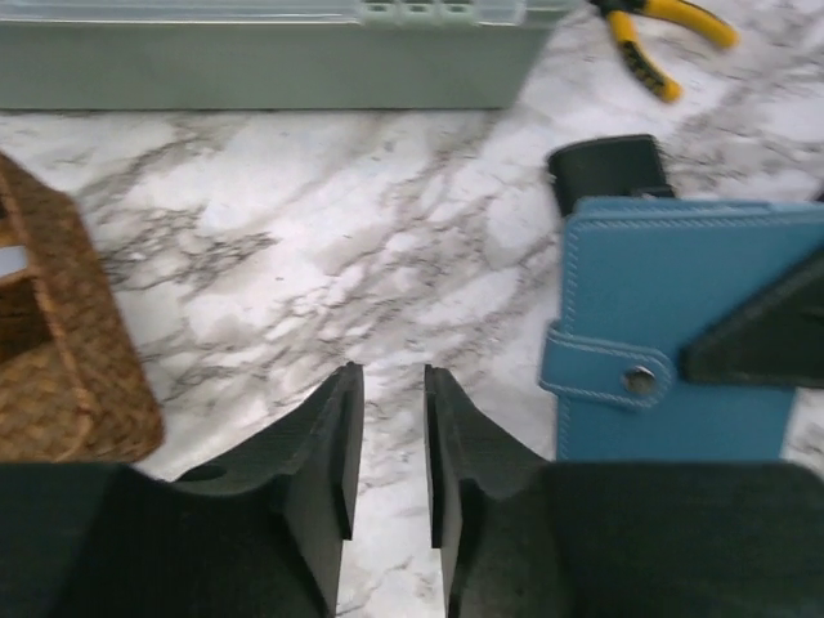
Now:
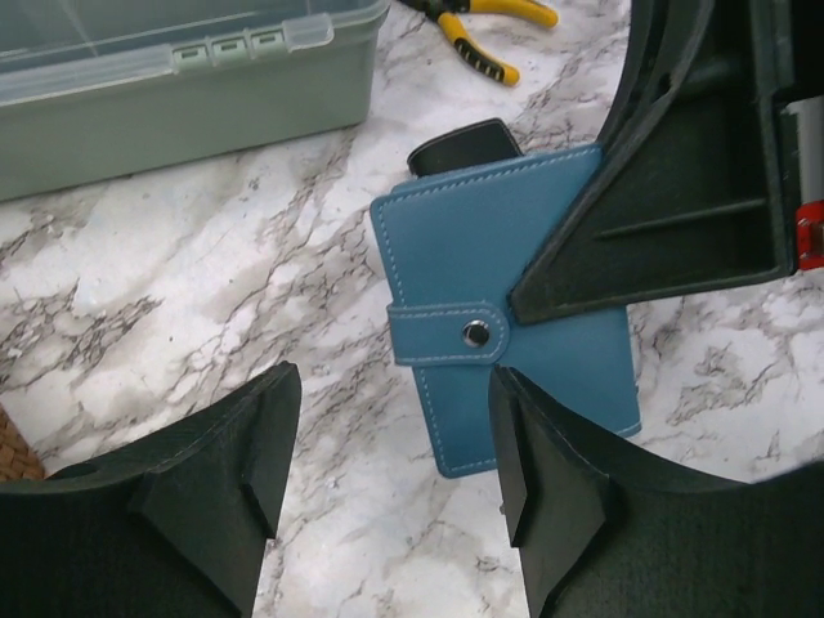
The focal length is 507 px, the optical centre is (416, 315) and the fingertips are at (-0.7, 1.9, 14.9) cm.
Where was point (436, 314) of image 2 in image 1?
[601, 350]
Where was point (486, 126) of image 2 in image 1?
[635, 141]
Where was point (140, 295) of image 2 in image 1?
[260, 230]
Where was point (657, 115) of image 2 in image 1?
out of view
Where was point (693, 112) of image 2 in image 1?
out of view
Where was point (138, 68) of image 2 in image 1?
[323, 12]
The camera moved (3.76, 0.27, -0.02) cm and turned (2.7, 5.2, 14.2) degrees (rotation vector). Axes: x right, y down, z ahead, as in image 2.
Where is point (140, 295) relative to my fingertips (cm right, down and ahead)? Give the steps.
Match in image 1: (260, 230)
Lens distortion: small
Without the rotation = (260, 230) rotated by (-2.7, -5.2, -14.2) degrees = (196, 299)
Shift in x = 196 - 140 = 56 px
Pixels from centre = 196 - 416 = -220 px
Depth = (focal length × move right - pixels from centre × move ahead) / shift = (507 × 3.76 - (-220) × (-0.02)) / 56 = (1906.32 - 4.4) / 56 = 1901.92 / 56 = 34.0 cm
Right of the camera = (x - centre x) × depth / focal length = (140 - 416) × 34.0 / 507 = -18.5 cm
Down from the camera = (y - centre y) × depth / focal length = (295 - 315) × 34.0 / 507 = -1.3 cm
Offset = (right, down, depth) - fingertips = (-18.5, -1.3, 34.0) - (-0.7, 1.9, 14.9) = (-17.8, -3.2, 19.1) cm
Between the fingers? no
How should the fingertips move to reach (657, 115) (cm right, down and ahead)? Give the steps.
Match in image 1: out of view, so can't triangulate
Estimated depth ≈ 14.5 cm
Right of the camera = (x - centre x) × depth / focal length = (657 - 416) × 14.5 / 507 = 6.9 cm
Down from the camera = (y - centre y) × depth / focal length = (115 - 315) × 14.5 / 507 = -5.7 cm
Offset = (right, down, depth) - fingertips = (6.9, -5.7, 14.5) - (-0.7, 1.9, 14.9) = (7.6, -7.6, -0.4) cm
Between the fingers? no
